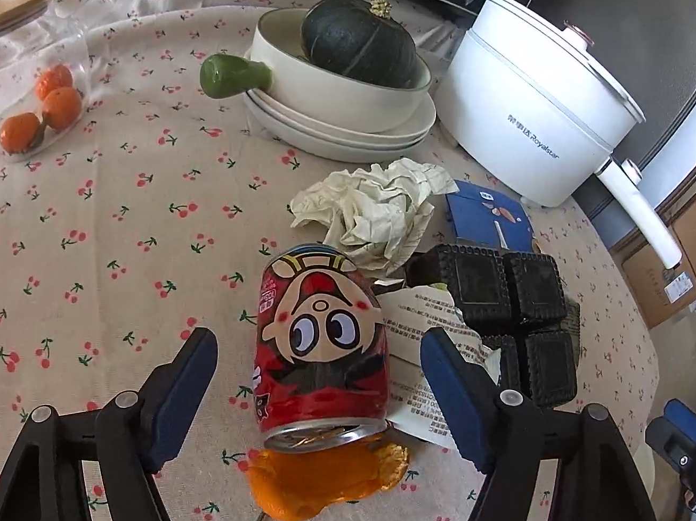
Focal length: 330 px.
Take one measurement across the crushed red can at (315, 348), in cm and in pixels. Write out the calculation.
True size ≈ 5.1 cm
Edge pixels: (256, 348), (387, 348)
Size in pixels = 387 - 256 = 131 px
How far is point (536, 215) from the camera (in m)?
0.31
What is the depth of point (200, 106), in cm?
25.2
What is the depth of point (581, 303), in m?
0.25
